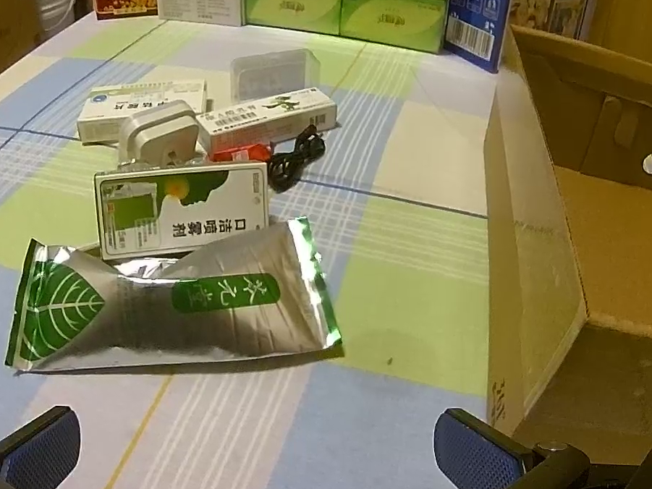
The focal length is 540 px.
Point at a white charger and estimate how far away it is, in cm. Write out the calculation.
Pixel: (160, 136)
Edge pixels: (119, 134), (198, 134)
Size in pixels = 198 - 119 = 79 px
True size ≈ 7.6 cm
Distance = focal length * true size / size in pixels = 540 * 7.6 / 79 = 51.9 cm
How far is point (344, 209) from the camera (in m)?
0.460
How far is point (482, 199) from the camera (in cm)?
46.5
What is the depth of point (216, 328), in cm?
36.0
